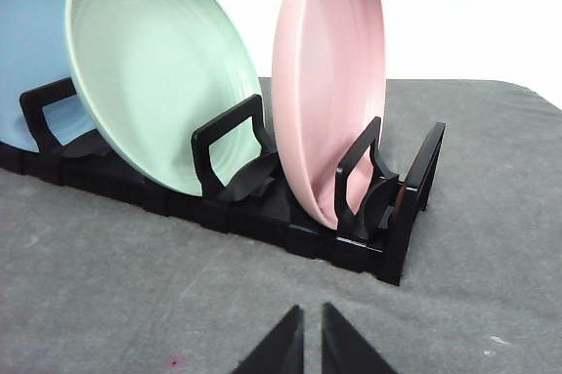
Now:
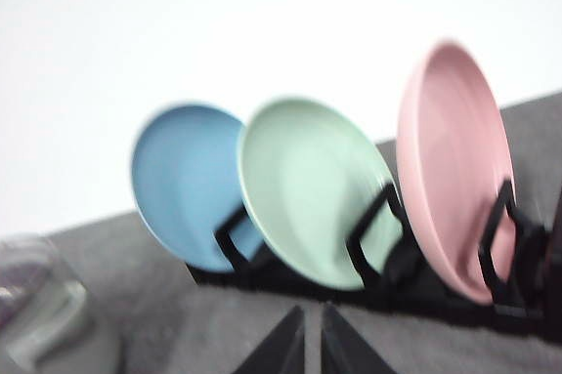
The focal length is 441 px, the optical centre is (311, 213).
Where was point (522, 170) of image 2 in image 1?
[388, 132]
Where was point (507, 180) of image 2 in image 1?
[378, 118]
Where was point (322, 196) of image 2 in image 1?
[176, 88]
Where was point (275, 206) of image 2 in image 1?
[110, 71]
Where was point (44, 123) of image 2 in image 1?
out of view
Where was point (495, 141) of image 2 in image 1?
[374, 79]
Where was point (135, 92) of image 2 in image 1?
out of view
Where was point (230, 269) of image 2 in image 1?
[34, 149]
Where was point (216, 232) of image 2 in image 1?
[24, 97]
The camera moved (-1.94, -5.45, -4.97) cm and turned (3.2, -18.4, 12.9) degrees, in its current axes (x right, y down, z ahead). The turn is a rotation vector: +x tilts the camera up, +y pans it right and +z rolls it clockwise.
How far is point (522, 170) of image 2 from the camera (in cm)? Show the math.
In image 1: (388, 132)
Lens distortion: small
With the camera's turn undone = (388, 132) rotated by (-3.2, 18.4, -12.9) degrees = (525, 116)
Disparity in y = 116 - 170 = -54 px
Pixels from centre = 116 - 213 = -97 px
Depth = (focal length * move down - pixels from centre * move ahead) / disparity = (441 * (-5.45) - (-97) * (-4.97)) / (-54) = (-2403.45 - 482.09) / (-54) = -2885.54 / (-54) = 53.4 cm
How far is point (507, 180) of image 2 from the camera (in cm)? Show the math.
In image 1: (378, 118)
Lens distortion: small
With the camera's turn undone = (378, 118) rotated by (-3.2, 18.4, -12.9) degrees = (509, 105)
Disparity in y = 105 - 180 = -75 px
Pixels from centre = 105 - 213 = -108 px
Depth = (focal length * move down - pixels from centre * move ahead) / disparity = (441 * (-5.45) - (-108) * (-4.97)) / (-75) = (-2403.45 - 536.76) / (-75) = -2940.21 / (-75) = 39.2 cm
